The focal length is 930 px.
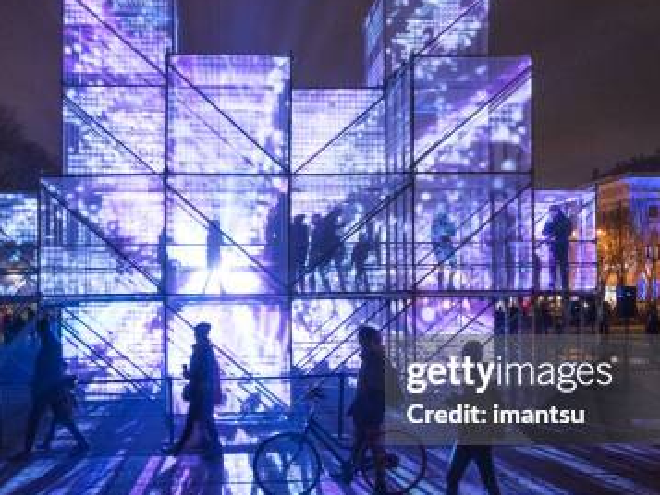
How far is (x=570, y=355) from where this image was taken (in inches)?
901

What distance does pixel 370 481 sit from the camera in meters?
11.8

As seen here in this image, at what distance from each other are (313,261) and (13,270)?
20.6 feet

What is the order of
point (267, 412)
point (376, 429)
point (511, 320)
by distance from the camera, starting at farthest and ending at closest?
point (511, 320), point (267, 412), point (376, 429)

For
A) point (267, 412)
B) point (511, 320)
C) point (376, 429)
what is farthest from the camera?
point (511, 320)

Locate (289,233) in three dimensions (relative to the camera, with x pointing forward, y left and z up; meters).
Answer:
(17.74, 0.78, 0.26)

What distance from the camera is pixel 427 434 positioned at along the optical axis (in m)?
15.6

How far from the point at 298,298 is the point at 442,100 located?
195 inches

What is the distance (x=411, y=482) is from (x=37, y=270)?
378 inches

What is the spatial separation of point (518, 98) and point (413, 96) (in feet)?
9.04

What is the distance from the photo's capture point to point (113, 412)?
59.0 feet

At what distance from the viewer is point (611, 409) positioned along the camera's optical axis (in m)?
17.6

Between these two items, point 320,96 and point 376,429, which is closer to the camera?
point 376,429

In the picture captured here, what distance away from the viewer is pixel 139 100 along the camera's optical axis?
18.5 m

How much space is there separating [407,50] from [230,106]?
13.4 feet

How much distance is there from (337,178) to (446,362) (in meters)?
4.22

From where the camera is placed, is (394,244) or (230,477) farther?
(394,244)

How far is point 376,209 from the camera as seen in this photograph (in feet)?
59.9

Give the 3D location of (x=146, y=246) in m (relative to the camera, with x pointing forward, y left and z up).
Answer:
(17.94, 3.54, 0.02)

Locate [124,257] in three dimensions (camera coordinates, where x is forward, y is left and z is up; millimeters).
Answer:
(17698, 3924, -193)

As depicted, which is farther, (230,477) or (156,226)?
(156,226)

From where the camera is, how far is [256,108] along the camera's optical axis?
60.1 ft

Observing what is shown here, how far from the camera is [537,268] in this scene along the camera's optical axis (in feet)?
59.1
